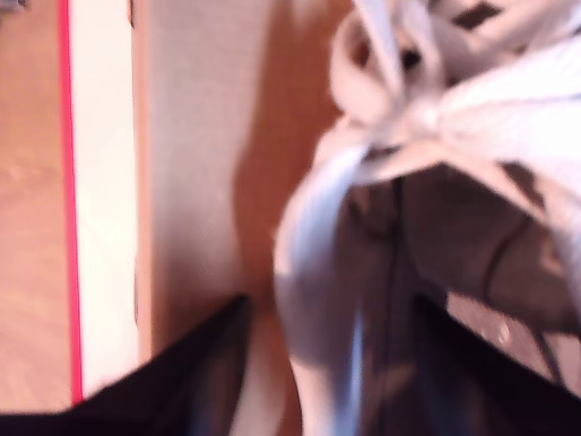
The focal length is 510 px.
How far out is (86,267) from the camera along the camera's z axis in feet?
1.243

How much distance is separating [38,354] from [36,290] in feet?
0.179

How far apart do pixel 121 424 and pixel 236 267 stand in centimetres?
6.1

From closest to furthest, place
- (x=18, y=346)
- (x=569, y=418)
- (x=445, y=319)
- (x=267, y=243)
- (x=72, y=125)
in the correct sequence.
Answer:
1. (x=569, y=418)
2. (x=445, y=319)
3. (x=267, y=243)
4. (x=72, y=125)
5. (x=18, y=346)

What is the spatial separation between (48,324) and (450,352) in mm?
413

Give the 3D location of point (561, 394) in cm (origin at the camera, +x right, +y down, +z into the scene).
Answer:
(4.4, 2.9, 8.3)

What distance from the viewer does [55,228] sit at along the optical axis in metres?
0.419

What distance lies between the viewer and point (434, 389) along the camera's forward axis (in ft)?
0.365

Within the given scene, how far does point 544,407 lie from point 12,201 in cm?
48.3

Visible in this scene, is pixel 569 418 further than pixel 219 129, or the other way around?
pixel 219 129

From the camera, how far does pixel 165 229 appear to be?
0.118m

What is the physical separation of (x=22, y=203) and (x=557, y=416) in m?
0.467

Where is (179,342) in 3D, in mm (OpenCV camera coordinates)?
(-22, 25, 105)

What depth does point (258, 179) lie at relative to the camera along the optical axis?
13.1 cm

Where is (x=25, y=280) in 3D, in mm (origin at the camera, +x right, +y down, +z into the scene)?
(-228, 54, 463)

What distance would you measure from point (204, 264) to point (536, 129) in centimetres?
7.8

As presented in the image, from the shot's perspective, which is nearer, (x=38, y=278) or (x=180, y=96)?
(x=180, y=96)

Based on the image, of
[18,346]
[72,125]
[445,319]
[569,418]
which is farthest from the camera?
[18,346]

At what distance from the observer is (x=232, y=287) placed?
5.14 inches

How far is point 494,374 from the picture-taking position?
89 millimetres

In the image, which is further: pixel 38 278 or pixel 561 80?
pixel 38 278

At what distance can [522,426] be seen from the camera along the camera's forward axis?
0.245 ft

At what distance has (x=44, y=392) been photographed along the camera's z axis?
452mm
